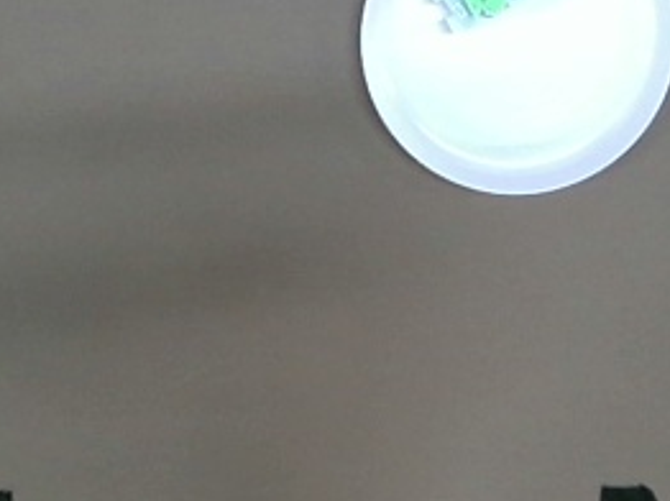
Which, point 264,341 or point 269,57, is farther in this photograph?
point 264,341

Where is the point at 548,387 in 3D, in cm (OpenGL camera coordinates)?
(13.8, -8.7, -64.5)

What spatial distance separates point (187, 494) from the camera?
68.4cm

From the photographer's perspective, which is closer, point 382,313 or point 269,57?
point 269,57

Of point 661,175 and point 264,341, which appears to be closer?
point 661,175

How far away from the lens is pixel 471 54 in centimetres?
58.3

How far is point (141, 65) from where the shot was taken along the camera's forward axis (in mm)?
598

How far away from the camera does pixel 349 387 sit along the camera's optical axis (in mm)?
653

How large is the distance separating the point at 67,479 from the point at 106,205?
19.3cm

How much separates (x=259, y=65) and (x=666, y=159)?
0.255 meters

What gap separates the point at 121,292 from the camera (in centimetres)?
64.3

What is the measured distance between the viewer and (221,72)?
1.955ft

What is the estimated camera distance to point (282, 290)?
2.087 ft

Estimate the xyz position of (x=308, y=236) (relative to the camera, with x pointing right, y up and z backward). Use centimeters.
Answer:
(-1.7, 1.0, -62.4)

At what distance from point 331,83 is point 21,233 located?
0.219 m

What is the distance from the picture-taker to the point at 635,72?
0.576 m

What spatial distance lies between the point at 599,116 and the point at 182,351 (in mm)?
302

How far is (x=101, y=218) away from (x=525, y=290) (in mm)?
271

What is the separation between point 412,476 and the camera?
2.199ft

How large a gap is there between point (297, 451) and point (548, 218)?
225mm

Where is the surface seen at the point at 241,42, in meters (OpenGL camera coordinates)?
(-0.056, 0.126, -0.590)
